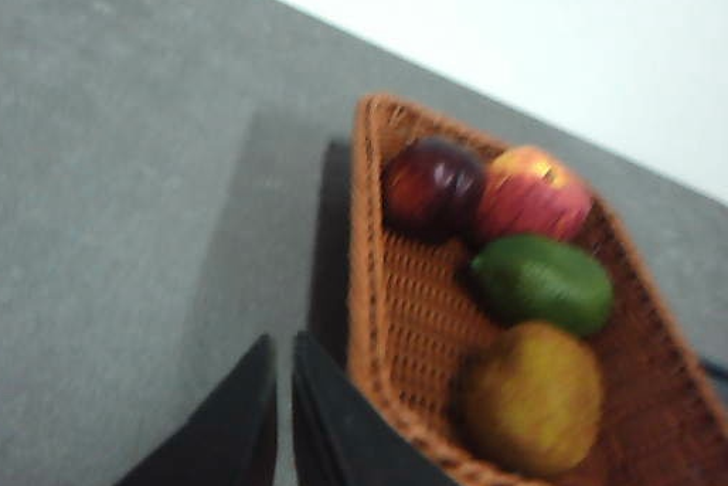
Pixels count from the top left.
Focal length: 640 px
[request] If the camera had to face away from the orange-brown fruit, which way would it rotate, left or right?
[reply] Left.
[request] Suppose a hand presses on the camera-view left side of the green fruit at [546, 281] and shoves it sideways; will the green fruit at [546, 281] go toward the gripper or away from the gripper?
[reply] Away from the gripper.
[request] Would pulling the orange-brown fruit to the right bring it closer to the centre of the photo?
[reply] No.
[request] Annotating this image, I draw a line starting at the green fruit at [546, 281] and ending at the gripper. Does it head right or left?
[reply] Left.
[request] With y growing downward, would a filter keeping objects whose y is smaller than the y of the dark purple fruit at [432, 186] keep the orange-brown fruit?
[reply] No.
